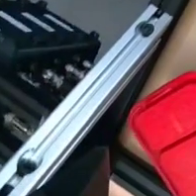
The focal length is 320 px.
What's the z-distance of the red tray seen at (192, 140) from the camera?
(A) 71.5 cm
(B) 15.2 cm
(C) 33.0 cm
B
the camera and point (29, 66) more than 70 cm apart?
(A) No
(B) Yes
A
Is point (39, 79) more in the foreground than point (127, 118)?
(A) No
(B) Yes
A
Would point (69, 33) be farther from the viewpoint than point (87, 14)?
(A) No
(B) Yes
A
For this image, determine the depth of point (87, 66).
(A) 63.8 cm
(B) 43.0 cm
B
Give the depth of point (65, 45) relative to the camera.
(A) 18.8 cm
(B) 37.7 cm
B
